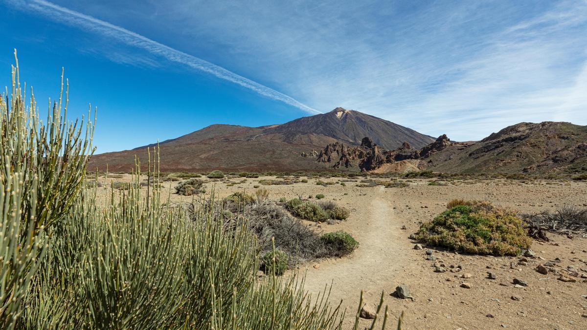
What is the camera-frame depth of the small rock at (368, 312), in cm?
406.6
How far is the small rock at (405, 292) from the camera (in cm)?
458.6
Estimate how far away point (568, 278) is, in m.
4.789
